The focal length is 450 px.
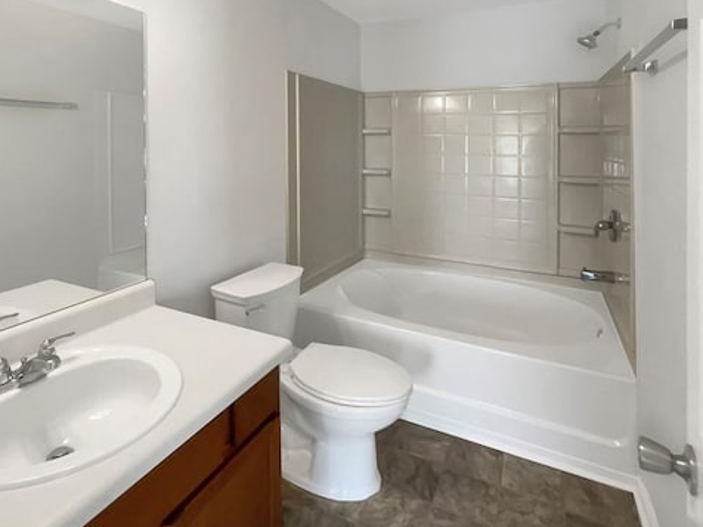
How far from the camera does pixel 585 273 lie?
2.30 metres

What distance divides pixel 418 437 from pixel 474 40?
2599mm

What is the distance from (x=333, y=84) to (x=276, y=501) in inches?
99.6

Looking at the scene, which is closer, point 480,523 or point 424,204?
point 480,523

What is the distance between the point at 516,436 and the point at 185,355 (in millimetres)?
1632

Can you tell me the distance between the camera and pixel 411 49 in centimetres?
329

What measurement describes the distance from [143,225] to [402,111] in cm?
233

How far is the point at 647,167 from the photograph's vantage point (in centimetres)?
172

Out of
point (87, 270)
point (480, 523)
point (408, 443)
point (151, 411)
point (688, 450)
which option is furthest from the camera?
point (408, 443)

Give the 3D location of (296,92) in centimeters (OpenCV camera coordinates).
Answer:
(-32, -98, 253)

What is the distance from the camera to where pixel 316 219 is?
9.45 feet

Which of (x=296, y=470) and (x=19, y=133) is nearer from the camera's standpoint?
(x=19, y=133)

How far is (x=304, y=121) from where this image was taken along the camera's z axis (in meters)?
2.66

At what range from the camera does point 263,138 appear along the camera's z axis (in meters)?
2.31

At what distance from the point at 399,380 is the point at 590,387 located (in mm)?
848

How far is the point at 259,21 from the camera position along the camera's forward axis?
2.21 metres

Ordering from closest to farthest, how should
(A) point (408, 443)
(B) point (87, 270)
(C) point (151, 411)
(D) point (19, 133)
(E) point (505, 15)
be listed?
(C) point (151, 411), (D) point (19, 133), (B) point (87, 270), (A) point (408, 443), (E) point (505, 15)

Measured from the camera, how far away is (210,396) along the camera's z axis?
99 centimetres

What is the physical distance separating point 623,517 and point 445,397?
79 cm

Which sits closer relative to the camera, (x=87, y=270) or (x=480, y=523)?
(x=87, y=270)

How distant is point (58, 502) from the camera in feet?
2.20

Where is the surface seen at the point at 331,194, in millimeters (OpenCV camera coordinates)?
(-146, -480, 3067)

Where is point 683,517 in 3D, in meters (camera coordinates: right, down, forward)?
(0.92, 0.71, 1.34)
